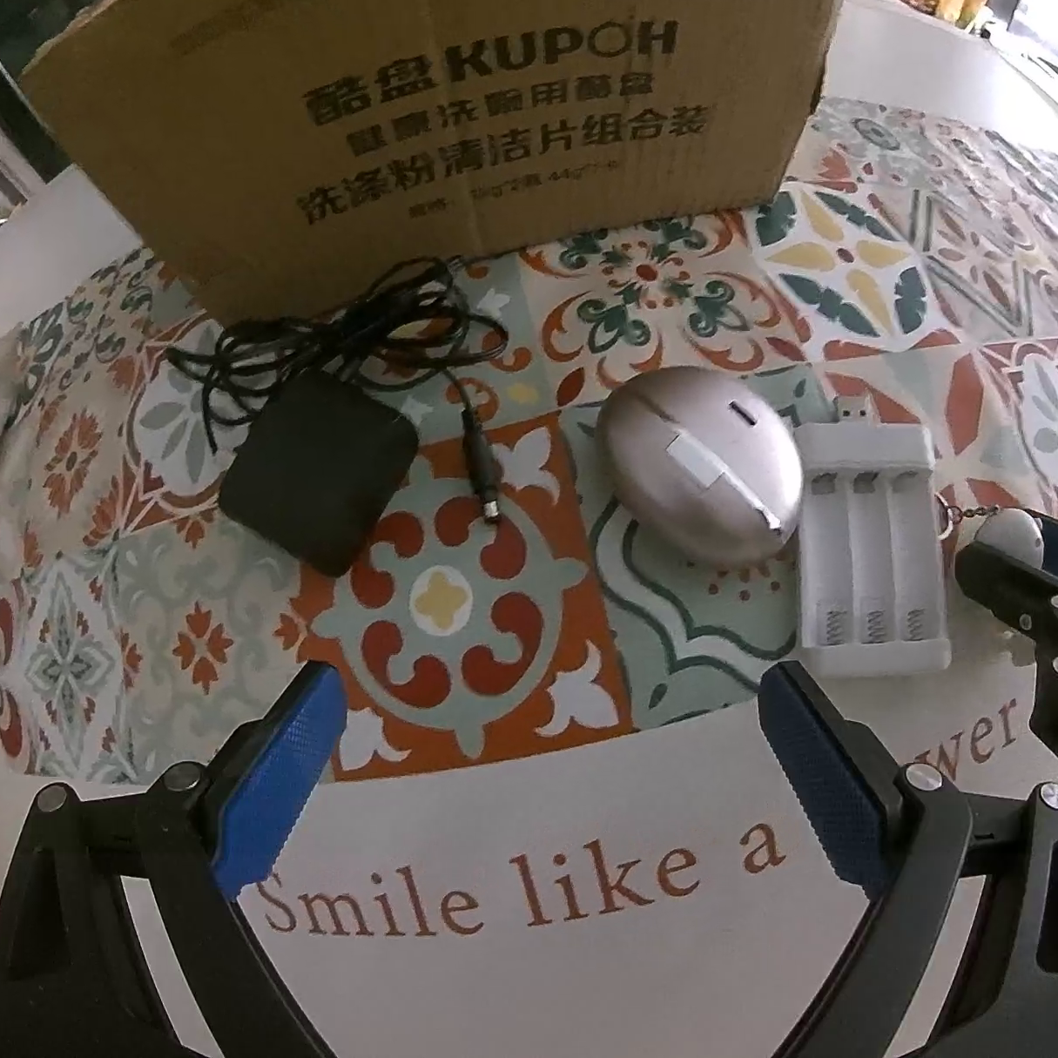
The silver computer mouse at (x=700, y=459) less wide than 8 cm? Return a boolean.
True

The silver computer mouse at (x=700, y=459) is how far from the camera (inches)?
Around 5.1 in

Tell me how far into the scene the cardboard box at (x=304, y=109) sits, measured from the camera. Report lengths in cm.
Around 9.8 cm

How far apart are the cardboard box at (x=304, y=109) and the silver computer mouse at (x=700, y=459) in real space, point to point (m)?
Around 0.141 m

